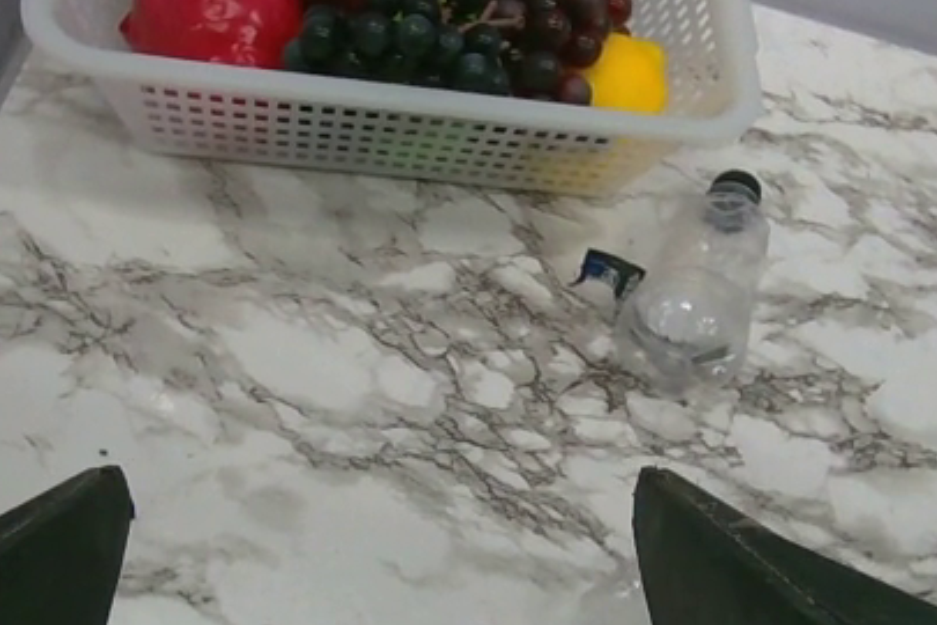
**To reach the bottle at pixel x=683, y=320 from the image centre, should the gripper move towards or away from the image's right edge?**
Towards.

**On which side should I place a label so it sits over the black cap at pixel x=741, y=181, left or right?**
Right.

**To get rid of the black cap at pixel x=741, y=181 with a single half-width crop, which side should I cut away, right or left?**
Right.

